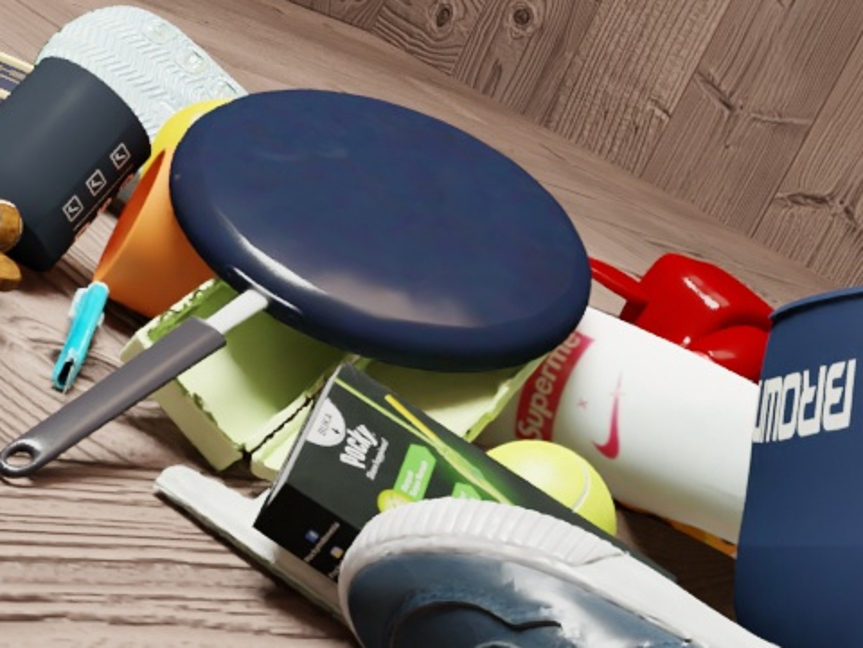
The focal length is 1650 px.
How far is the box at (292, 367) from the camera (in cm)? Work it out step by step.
Edges: (124, 343), (476, 435)
True size ≈ 15.7 cm
Size in the image = √((476 − 124)² + (435 − 343)²) = 364 px
Distance from the camera = focal length × true size / size in the image = 1650 × 15.7 / 364 = 71.2 cm
